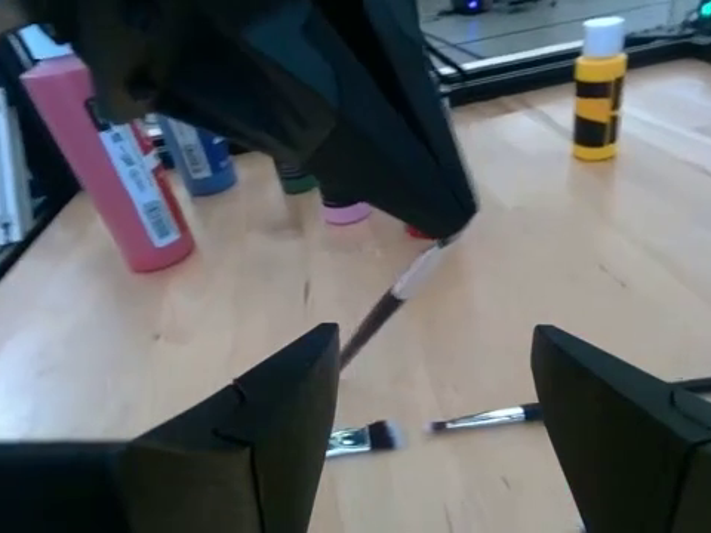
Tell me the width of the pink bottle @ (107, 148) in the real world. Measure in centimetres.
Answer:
approximately 4.9 cm
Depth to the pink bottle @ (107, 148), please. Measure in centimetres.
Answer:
approximately 28.9 cm
